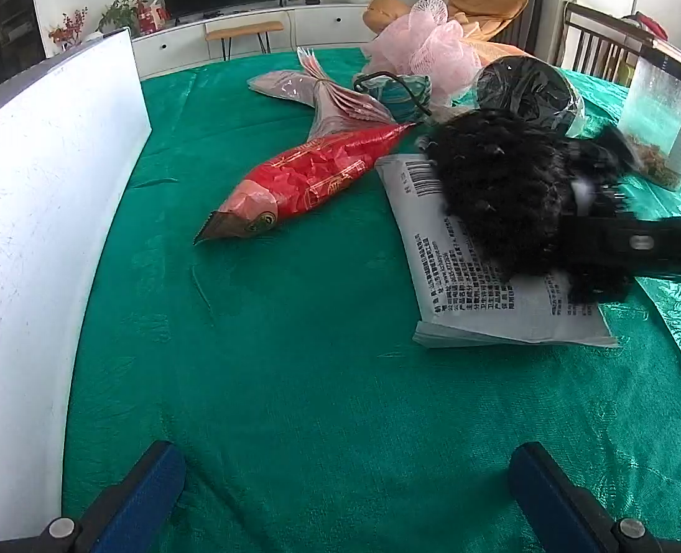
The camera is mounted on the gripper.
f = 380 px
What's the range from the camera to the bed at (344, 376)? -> I don't see any bed in this image.
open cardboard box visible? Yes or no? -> no
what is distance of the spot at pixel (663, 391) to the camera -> Roughly 0.114 m.
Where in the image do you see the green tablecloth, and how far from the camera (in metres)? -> (309, 374), 0.126 m
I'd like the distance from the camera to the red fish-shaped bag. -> I'd estimate 0.178 m.
